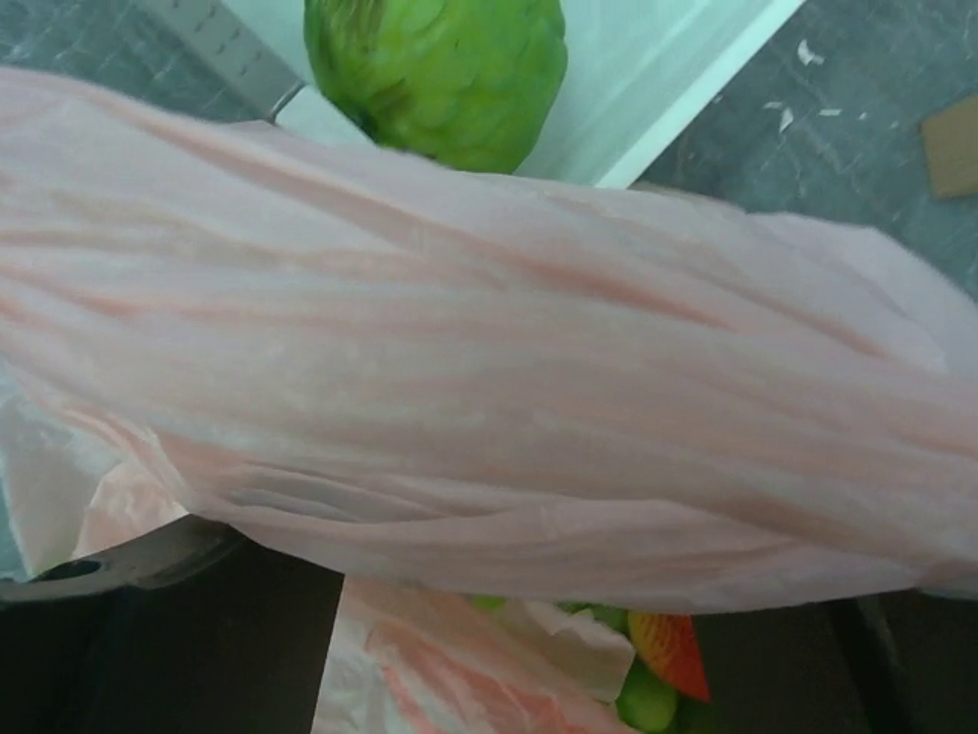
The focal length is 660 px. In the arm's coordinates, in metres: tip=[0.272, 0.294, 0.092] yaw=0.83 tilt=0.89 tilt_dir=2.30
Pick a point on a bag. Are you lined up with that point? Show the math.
Bag: pixel (500, 386)
Where the gripper would land if lowered straight down: (512, 445)
Gap right in the image ≈ -0.010 m
Gap up in the image ≈ 0.015 m
Image right, in the arm's axes = (cos(yaw), sin(yaw)) = (cos(0.83), sin(0.83)) = (0.675, 0.738)
Image up, in the arm's axes = (-sin(yaw), cos(yaw)) = (-0.738, 0.675)
Move = gap right × image right + gap up × image up = -0.010 × (0.675, 0.738) + 0.015 × (-0.738, 0.675) = (-0.018, 0.003) m
New position = tip + move = (0.272, 0.294) + (-0.018, 0.003) = (0.254, 0.297) m
Distance to move = √((-0.018)² + 0.003²) = 0.018 m
Lined up (within 0.02 m)? 0.018 < 0.02, so yes
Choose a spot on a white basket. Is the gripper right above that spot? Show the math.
White basket: pixel (657, 49)
Where the gripper would land if lowered straight down: (512, 445)
Gap right in the image ≈ 0.059 m
Gap up in the image ≈ 0.128 m
Image right, in the arm's axes = (cos(yaw), sin(yaw)) = (cos(0.83), sin(0.83)) = (0.675, 0.738)
Image up, in the arm's axes = (-sin(yaw), cos(yaw)) = (-0.738, 0.675)
Move = gap right × image right + gap up × image up = 0.059 × (0.675, 0.738) + 0.128 × (-0.738, 0.675) = (-0.055, 0.130) m
New position = tip + move = (0.272, 0.294) + (-0.055, 0.130) = (0.217, 0.424) m
Distance to move = √((-0.055)² + 0.130²) = 0.141 m
Lined up (within 0.02 m)? 0.141 ≥ 0.02, so no
